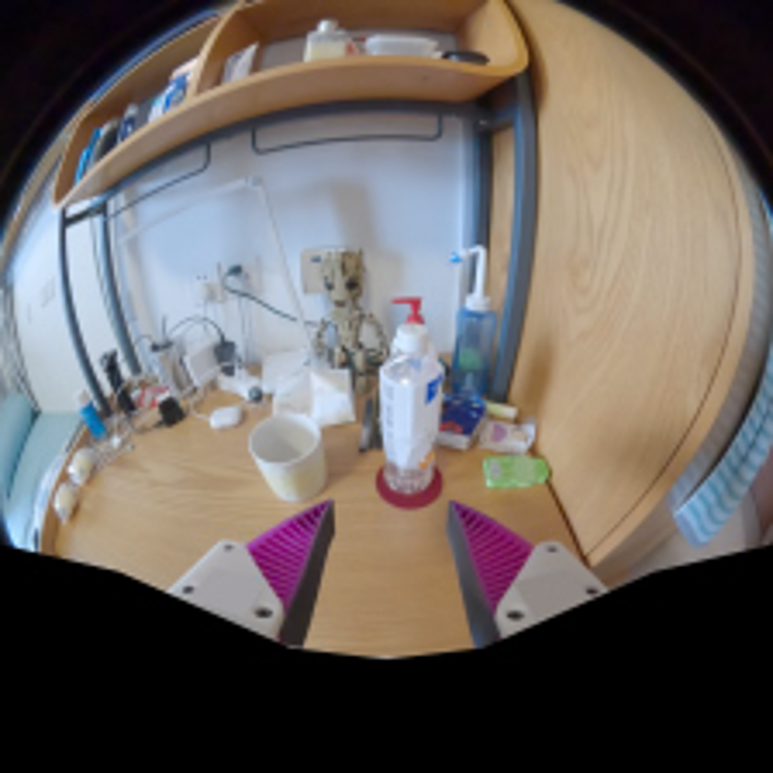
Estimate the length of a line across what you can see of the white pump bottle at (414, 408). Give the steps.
True size ~ 5.9 cm
Opposite edges: (381, 408), (439, 408)
Size in the image = 439 - 381 = 58 px
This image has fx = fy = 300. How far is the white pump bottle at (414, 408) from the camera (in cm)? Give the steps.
Depth = focal length * true size / size in the image = 300 * 5.9 / 58 = 30.5 cm
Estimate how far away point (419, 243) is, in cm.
53.6
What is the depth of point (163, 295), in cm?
52.5
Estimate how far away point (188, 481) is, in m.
0.361
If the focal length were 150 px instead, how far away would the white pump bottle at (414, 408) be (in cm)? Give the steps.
Depth = focal length * true size / size in the image = 150 * 5.9 / 58 = 15.3 cm
